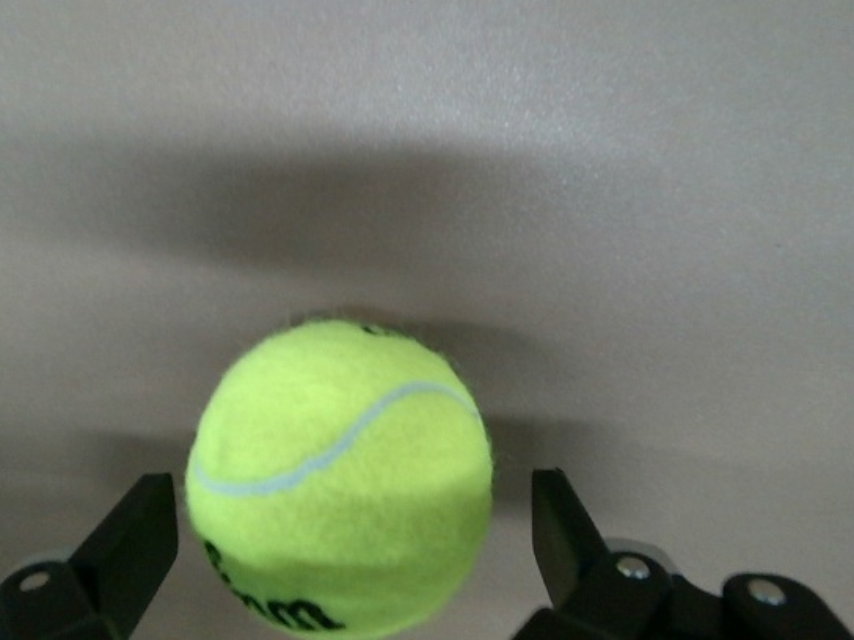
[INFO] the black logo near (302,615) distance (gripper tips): 0.048 meters
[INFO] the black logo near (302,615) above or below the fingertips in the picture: below
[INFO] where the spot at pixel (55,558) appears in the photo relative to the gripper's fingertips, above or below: below
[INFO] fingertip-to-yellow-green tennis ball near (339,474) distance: 0.054 meters
